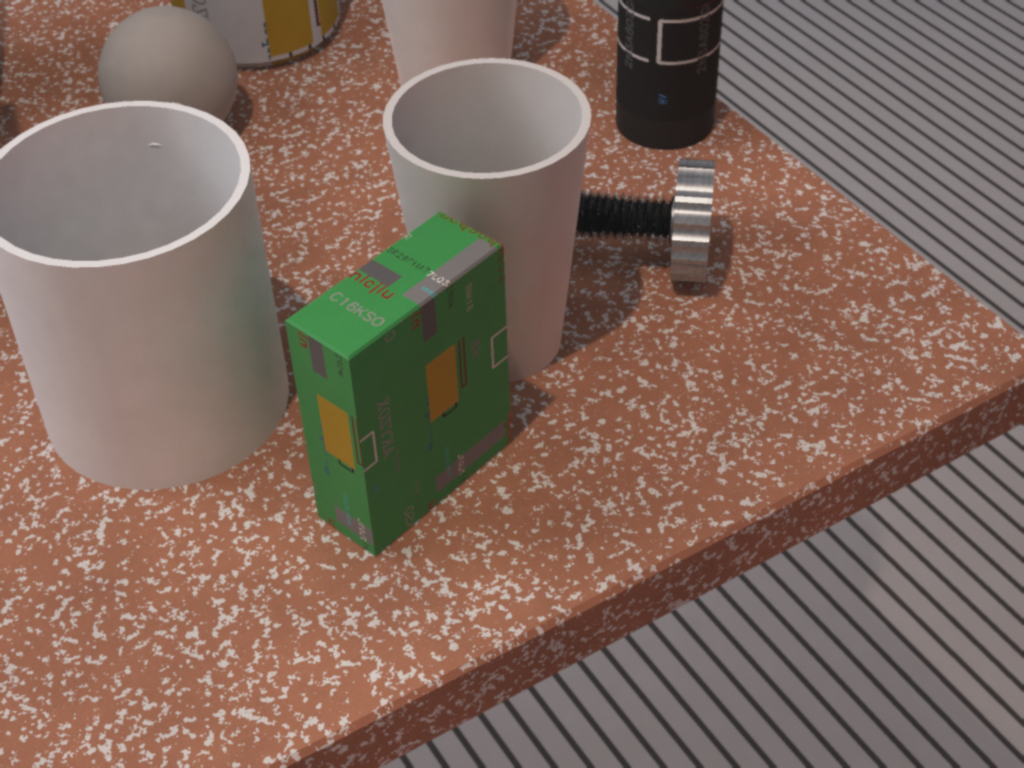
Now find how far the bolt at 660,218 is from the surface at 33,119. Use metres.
0.303

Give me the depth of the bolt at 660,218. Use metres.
0.615

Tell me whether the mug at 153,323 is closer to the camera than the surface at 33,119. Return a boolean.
true

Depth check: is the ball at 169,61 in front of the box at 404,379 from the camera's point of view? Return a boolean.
false

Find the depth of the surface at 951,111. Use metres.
2.158

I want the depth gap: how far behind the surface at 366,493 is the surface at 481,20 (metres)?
0.175

